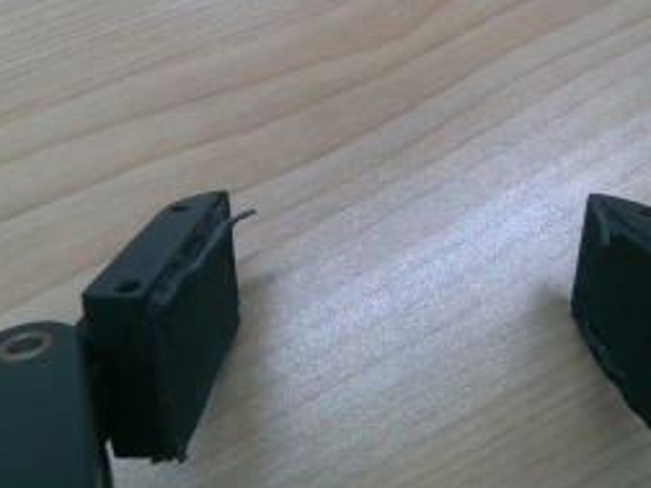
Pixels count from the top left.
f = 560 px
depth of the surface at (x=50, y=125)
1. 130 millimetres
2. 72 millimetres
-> 1
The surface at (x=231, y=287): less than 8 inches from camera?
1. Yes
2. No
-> 1
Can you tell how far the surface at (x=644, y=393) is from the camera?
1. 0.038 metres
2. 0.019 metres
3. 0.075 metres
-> 3
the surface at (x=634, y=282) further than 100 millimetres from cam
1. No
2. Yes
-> 1
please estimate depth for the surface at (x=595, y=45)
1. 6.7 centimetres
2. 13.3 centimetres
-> 2
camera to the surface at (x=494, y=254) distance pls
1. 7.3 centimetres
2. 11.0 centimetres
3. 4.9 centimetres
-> 2
